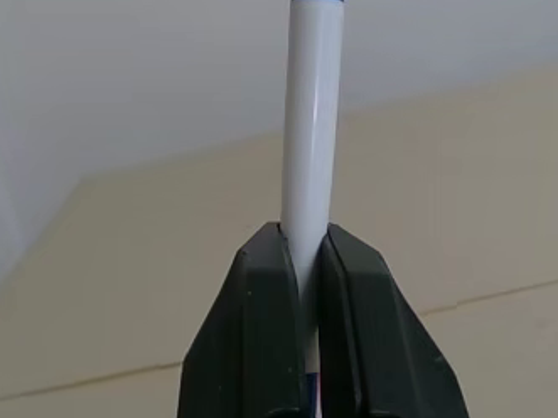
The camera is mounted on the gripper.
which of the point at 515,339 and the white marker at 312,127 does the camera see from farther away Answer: The point at 515,339.
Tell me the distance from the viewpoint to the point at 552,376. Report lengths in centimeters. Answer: 34.8 centimeters.
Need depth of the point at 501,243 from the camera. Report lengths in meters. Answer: 0.485 meters.
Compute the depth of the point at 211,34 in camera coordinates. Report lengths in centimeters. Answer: 83.3 centimeters.
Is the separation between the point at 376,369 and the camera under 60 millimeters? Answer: No.
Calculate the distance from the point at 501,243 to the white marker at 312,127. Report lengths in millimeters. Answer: 401 millimeters.
